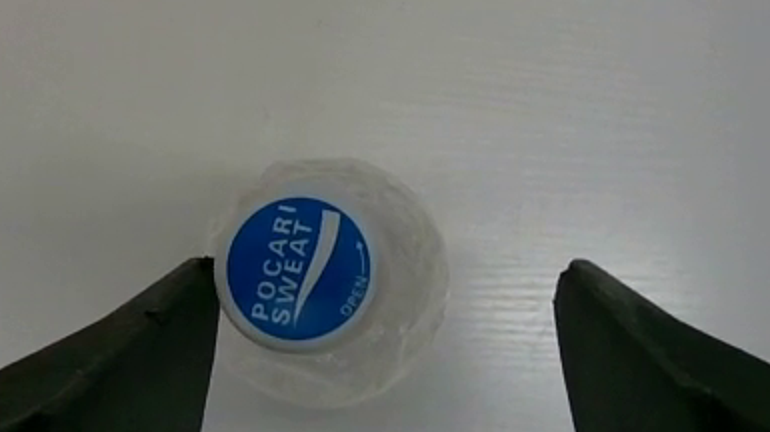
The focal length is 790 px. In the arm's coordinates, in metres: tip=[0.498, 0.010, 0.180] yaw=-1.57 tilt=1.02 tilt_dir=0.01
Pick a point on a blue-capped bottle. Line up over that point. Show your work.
Blue-capped bottle: pixel (331, 265)
Where the gripper would land: (385, 278)
Gap right in the picture ≈ -0.008 m
Gap up in the picture ≈ 0.002 m
Picture right, in the arm's axes = (cos(yaw), sin(yaw)) = (cos(-1.57), sin(-1.57)) = (0.001, -1.000)
Picture up, in the arm's axes = (-sin(yaw), cos(yaw)) = (1.000, 0.001)
Move = gap right × picture right + gap up × picture up = -0.008 × (0.001, -1.000) + 0.002 × (1.000, 0.001) = (0.002, 0.008) m
New position = tip + move = (0.498, 0.010) + (0.002, 0.008) = (0.500, 0.018) m
Distance to move = √(0.002² + 0.008²) = 0.008 m
Lined up before the move (within 0.02 m)? 0.008 < 0.02, so yes
